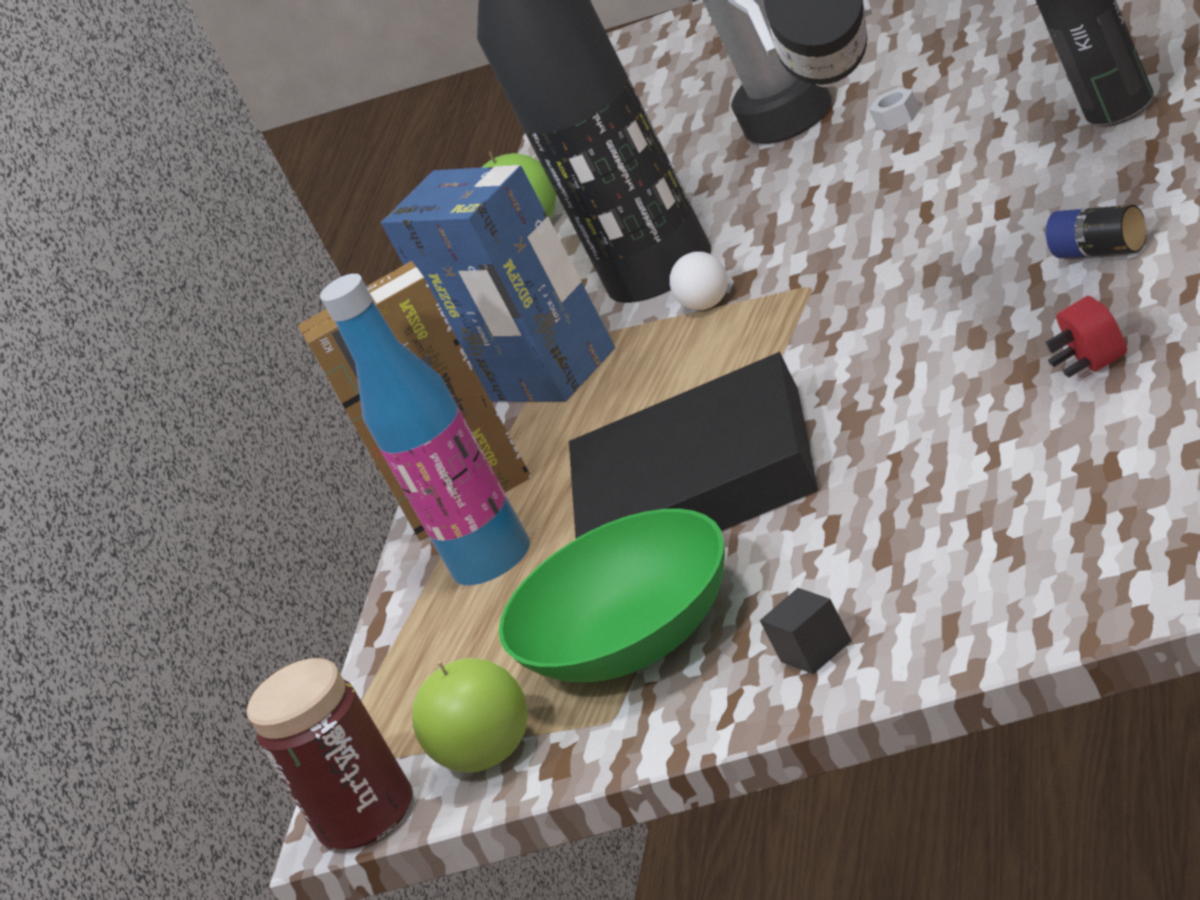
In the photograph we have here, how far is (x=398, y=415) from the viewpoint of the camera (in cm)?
228.3

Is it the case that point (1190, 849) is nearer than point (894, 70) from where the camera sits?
No

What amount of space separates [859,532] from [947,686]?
207 mm

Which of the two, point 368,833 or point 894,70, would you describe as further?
point 894,70

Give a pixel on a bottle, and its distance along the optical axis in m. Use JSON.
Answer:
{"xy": [427, 444], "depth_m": 2.294}

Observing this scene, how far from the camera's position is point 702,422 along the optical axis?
2.327 meters

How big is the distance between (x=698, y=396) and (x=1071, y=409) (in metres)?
0.285

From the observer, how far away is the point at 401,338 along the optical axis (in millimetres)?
2376

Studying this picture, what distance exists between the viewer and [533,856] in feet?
10.841

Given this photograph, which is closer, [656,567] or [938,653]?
[938,653]

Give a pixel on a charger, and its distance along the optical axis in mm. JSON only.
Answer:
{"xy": [1086, 337], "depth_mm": 2203}

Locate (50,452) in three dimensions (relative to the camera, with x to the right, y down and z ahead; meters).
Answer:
(-0.427, 0.002, 2.665)

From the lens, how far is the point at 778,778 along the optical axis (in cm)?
204.4

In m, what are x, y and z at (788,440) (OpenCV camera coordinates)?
(0.124, -0.006, 2.255)

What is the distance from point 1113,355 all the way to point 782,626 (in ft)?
1.025

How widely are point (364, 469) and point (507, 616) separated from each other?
1.008 m

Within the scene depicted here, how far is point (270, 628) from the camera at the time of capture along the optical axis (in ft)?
9.603

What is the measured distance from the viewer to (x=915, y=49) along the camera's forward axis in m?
2.764

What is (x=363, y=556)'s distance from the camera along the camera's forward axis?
314.3 cm
